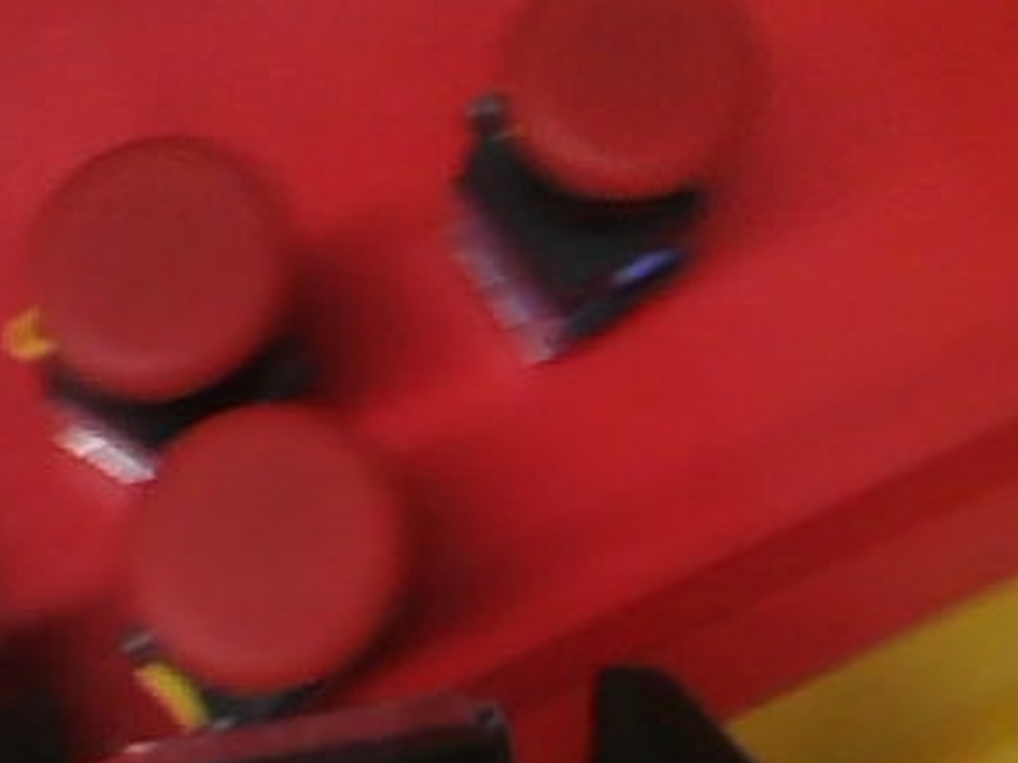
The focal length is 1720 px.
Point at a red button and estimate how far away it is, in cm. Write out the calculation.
Position in the image: (631, 64)
Edge pixels: (505, 77), (757, 77)
Span in pixels = 757 - 505 = 252 px
Actual span ~ 3.7 cm
Distance = focal length * actual span / span in pixels = 1720 * 3.7 / 252 = 25.3 cm
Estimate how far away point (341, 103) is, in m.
0.332
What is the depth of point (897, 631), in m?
0.272
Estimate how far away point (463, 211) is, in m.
0.307
